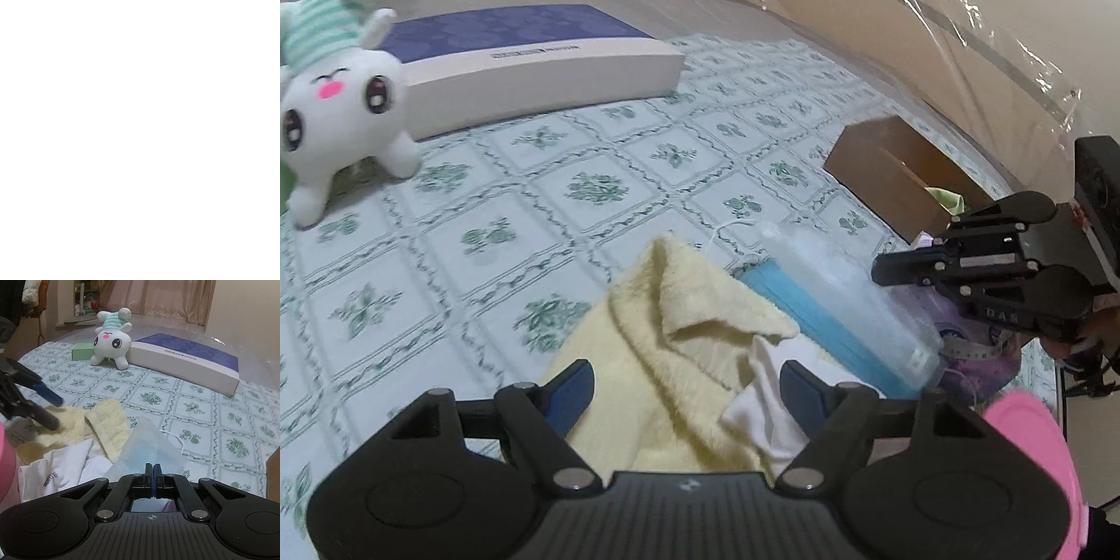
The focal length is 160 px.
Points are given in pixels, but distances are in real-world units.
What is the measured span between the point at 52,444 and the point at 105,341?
0.327 metres

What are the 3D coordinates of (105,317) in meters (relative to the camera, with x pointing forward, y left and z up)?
(0.423, 0.115, 0.321)

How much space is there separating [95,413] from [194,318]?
1.860m

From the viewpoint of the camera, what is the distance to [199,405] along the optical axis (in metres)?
0.353

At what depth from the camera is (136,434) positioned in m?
0.180

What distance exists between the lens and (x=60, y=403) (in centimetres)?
26.2

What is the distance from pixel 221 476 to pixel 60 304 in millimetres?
1943

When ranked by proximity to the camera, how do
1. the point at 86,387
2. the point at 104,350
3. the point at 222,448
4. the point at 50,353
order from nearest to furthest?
the point at 222,448 → the point at 86,387 → the point at 104,350 → the point at 50,353

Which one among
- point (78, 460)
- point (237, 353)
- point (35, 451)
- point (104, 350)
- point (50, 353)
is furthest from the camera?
point (237, 353)

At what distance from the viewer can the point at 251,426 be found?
1.008 ft

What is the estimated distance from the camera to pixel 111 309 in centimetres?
179.6

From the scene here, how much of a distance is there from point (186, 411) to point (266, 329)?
1.170 meters

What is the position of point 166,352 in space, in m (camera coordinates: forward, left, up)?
(0.436, -0.074, 0.196)

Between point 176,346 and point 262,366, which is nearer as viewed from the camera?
point 176,346

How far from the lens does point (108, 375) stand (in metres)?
0.443

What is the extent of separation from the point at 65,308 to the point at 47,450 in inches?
72.45

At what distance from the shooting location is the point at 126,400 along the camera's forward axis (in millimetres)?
353

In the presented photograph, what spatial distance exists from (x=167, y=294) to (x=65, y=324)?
1.205 meters

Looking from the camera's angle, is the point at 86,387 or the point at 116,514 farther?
the point at 86,387

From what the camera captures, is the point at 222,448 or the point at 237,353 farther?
the point at 237,353

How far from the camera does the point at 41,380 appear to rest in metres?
0.235

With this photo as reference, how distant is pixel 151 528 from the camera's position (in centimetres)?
5.0

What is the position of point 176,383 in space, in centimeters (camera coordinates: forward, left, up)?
(41.7, -9.7, 9.8)
